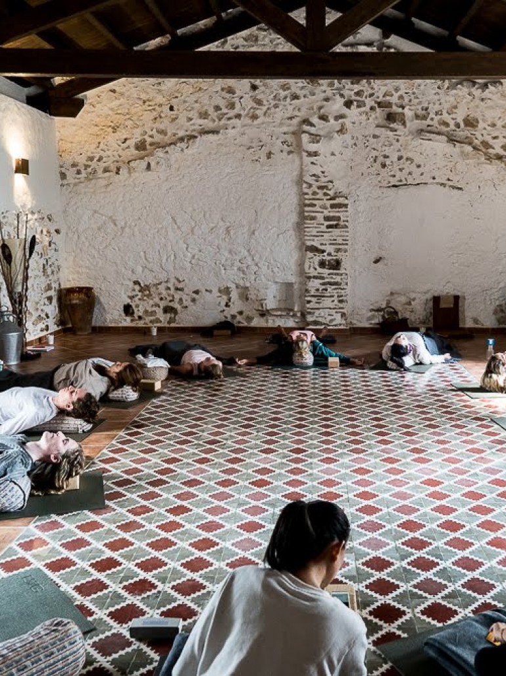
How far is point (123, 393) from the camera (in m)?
6.39
